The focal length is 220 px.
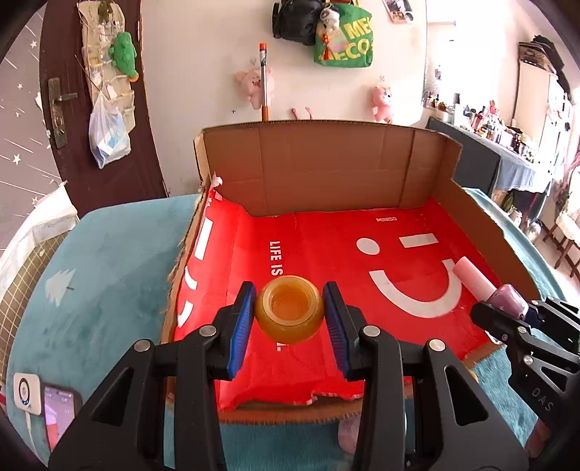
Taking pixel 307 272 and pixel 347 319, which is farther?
pixel 307 272

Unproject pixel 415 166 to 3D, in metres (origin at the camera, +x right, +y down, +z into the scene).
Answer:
(0.194, -0.099, 0.290)

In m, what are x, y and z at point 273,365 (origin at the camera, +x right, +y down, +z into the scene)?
(-0.013, 0.115, 0.167)

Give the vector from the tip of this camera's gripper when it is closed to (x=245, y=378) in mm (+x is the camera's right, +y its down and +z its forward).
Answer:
(-35, 86, 23)

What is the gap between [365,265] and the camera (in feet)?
0.826

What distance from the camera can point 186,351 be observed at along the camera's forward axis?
0.061 m

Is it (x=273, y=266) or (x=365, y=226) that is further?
(x=365, y=226)

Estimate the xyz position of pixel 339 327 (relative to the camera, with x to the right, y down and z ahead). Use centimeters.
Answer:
(2.0, 3.7, 7.9)

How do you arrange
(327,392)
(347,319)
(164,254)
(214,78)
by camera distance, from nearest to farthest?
(347,319), (327,392), (164,254), (214,78)

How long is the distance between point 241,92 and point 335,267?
1.183 m

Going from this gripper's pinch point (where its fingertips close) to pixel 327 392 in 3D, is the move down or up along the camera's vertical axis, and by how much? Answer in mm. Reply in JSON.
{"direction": "down", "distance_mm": 84}

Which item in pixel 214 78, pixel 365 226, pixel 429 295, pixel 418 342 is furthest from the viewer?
pixel 214 78

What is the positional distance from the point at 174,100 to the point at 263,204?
3.872 feet

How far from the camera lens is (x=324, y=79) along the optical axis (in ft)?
3.424

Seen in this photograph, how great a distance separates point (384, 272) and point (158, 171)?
1453 mm

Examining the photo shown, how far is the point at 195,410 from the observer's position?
3.9 cm

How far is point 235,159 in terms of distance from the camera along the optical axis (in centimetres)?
26.8

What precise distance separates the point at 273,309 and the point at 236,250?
0.517 feet

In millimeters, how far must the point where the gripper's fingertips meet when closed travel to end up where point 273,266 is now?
125

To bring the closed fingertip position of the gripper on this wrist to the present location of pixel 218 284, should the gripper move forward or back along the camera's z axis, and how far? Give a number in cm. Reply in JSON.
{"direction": "forward", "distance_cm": 7.6}

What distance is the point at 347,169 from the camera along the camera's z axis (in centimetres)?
29.0

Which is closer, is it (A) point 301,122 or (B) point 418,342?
(B) point 418,342

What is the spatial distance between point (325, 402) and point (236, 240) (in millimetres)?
197

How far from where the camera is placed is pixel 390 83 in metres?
1.067

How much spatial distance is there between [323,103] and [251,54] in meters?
0.503

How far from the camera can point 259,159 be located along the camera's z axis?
271 millimetres

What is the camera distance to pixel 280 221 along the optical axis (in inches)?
12.42
